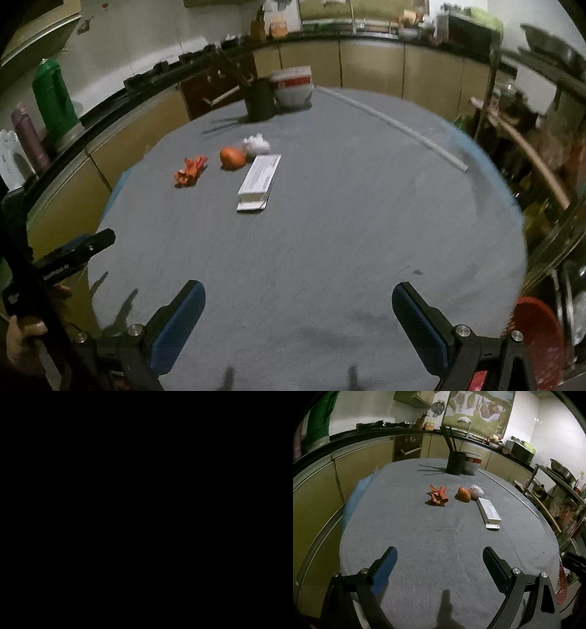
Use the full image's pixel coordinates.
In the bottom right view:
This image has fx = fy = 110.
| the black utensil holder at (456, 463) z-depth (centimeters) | 45.0 |
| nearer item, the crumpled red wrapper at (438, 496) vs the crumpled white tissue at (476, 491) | crumpled red wrapper |
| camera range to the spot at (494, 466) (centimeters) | 134.0 |
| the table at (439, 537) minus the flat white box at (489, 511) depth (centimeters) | -7.6 |
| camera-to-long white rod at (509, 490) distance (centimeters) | 51.4 |
